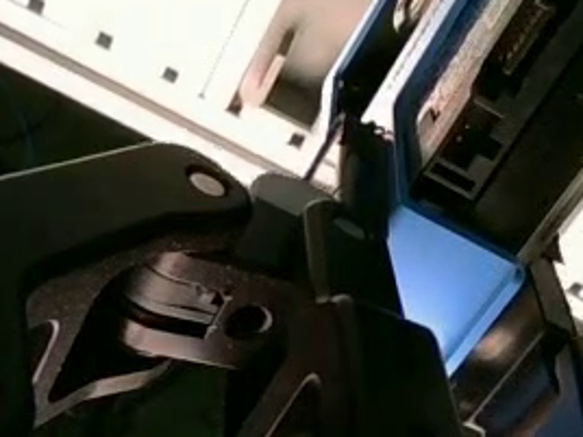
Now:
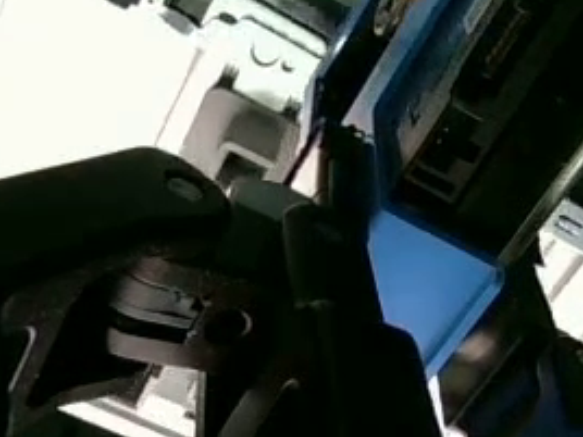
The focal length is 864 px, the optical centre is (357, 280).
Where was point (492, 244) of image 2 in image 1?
moved
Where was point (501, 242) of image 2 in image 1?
moved
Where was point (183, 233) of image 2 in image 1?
on the gripper
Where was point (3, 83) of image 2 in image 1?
out of view
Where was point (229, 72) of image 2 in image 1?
out of view
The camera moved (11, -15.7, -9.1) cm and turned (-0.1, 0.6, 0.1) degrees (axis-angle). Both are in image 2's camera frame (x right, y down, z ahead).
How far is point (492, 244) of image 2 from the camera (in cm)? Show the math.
In image 1: it moved, so can't triangulate
Depth ≈ 13.3 cm
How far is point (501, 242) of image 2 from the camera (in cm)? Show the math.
In image 1: it moved, so can't triangulate
Depth ≈ 13.3 cm
